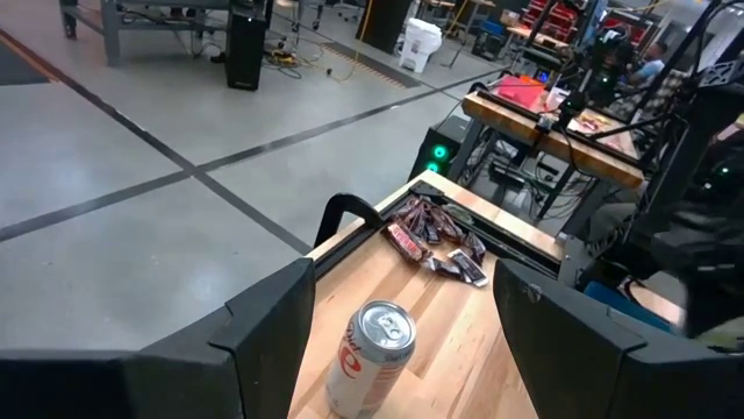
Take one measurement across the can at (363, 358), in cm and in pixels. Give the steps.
Actual size ~ 5.9 cm
Opposite edges: (339, 346), (397, 375)
Apparent size = sqrt((397 - 339)**2 + (375 - 346)**2) = 65 px
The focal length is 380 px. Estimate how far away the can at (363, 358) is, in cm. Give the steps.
Depth = focal length * actual size / apparent size = 380 * 5.9 / 65 = 34.5 cm
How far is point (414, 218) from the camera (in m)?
0.68
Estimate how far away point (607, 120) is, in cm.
191.2
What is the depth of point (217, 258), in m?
1.64
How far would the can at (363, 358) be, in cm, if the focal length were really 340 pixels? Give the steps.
Depth = focal length * actual size / apparent size = 340 * 5.9 / 65 = 30.9 cm
